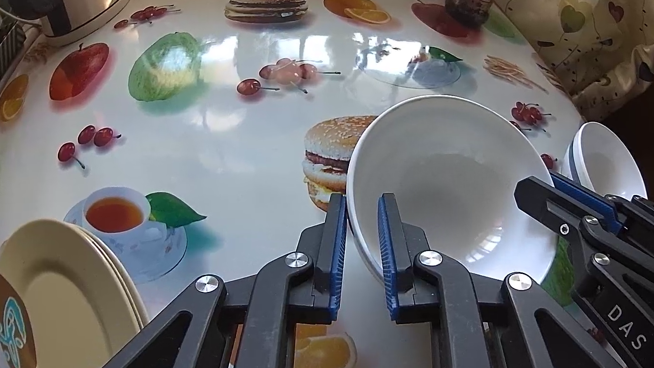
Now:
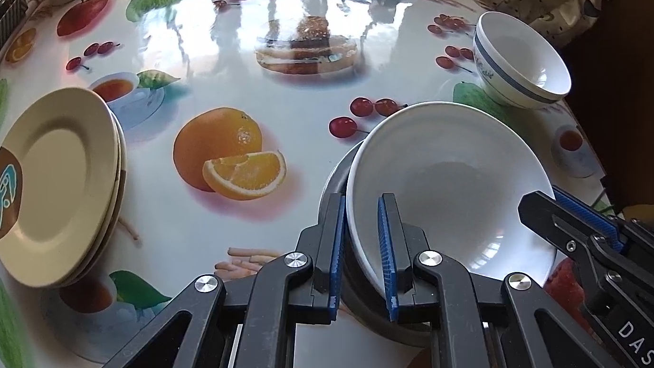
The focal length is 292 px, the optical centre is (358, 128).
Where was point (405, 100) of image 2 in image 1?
hidden
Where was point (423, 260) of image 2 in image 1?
on the gripper
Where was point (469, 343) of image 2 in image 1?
on the gripper
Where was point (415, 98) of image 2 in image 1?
hidden
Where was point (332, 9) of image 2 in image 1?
hidden
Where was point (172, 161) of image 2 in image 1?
hidden
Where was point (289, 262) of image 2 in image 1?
on the gripper
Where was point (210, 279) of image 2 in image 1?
on the gripper
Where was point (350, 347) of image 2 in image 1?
out of view
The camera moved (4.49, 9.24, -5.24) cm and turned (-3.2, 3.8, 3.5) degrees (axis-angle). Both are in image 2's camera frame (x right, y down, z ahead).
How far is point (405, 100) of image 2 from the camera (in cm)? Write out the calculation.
Match in image 1: hidden, so can't triangulate
Depth by eye ≈ 24.6 cm
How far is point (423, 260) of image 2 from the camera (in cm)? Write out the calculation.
Match in image 1: it moves with the camera, so can't triangulate
Depth by eye ≈ 7.7 cm
